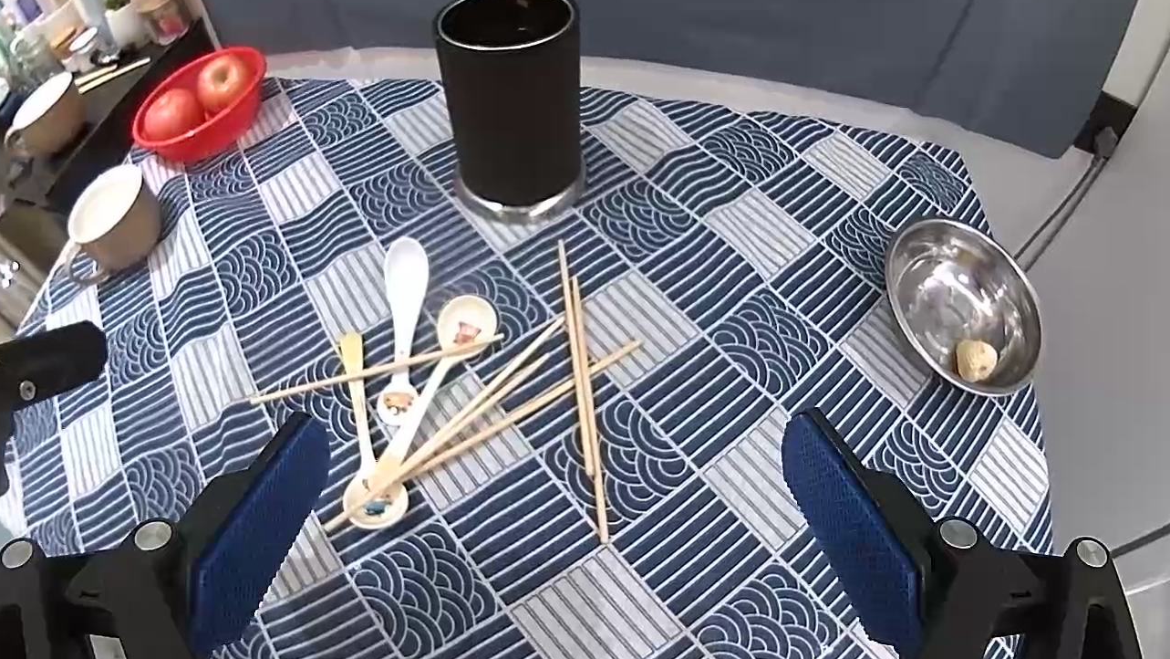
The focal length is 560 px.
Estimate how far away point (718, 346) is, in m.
0.382
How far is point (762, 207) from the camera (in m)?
0.457
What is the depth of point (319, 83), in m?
0.611
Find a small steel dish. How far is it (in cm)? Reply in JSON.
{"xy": [952, 284], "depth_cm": 38.6}
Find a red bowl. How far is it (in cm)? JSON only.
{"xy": [228, 123], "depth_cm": 51.3}
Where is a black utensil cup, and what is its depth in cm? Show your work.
Position in the image: (491, 107)
Opposite edges: (448, 106), (578, 102)
Apparent span = sqrt((578 - 448)^2 + (106 - 102)^2) = 130 px
Real span ≈ 9.5 cm
Depth = focal length * real span / apparent span = 560 * 9.5 / 130 = 40.9 cm
